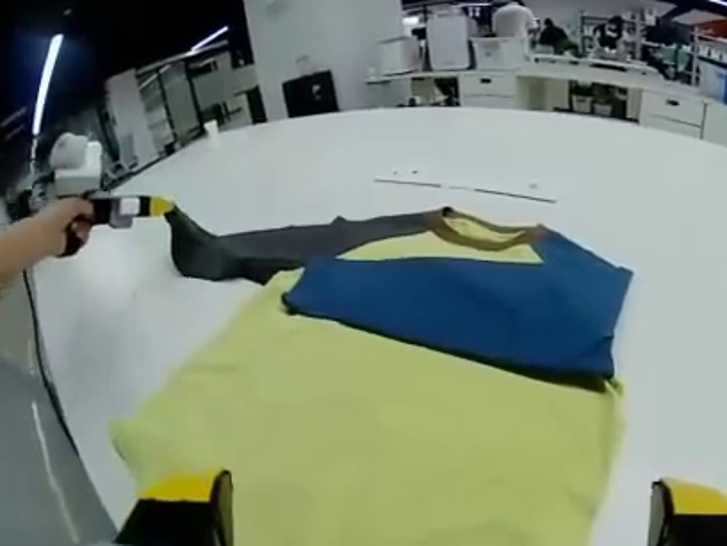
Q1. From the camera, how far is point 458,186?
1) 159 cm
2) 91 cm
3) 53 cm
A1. 3) 53 cm

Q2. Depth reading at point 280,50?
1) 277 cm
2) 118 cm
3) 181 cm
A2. 1) 277 cm

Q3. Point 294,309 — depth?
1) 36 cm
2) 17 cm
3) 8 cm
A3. 1) 36 cm

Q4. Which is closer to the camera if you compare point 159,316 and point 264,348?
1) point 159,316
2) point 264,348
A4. 2) point 264,348

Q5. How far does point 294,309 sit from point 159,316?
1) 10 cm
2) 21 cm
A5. 2) 21 cm

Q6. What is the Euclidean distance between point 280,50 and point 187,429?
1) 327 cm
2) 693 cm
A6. 1) 327 cm

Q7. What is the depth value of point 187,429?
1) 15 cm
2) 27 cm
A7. 2) 27 cm

